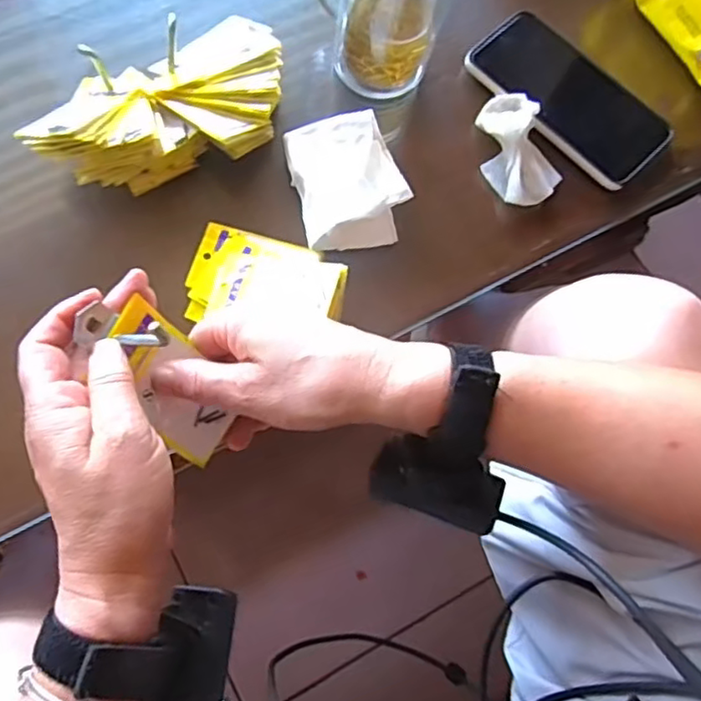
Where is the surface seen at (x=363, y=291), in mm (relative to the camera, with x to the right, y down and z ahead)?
(8, -46, 496)

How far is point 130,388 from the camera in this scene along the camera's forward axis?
0.305 metres

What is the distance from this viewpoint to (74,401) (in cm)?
29.7

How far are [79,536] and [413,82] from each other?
1.430 feet

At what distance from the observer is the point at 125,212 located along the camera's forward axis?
19.82 inches

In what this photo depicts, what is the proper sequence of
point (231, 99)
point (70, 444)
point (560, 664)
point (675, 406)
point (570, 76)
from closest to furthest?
point (70, 444), point (675, 406), point (560, 664), point (231, 99), point (570, 76)

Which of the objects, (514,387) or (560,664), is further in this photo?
(560,664)

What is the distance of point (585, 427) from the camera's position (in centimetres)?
31.6

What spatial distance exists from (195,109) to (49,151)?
112mm

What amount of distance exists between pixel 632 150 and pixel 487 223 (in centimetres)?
13.3

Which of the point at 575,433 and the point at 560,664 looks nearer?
the point at 575,433

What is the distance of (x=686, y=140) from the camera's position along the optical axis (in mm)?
589

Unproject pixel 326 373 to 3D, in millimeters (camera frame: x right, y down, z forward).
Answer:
(-13, 11, 321)

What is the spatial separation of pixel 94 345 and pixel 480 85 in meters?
0.394

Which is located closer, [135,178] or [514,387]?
[514,387]

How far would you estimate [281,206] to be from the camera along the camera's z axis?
541 mm

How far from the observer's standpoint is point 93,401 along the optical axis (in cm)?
29.9

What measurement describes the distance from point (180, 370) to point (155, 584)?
10.9cm

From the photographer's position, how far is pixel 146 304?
1.136ft

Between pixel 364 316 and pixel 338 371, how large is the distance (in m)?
0.176

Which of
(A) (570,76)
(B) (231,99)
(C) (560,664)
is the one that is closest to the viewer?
(C) (560,664)

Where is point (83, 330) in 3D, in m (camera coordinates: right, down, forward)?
(-0.138, -0.011, 0.320)

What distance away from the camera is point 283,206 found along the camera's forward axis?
1.776 feet
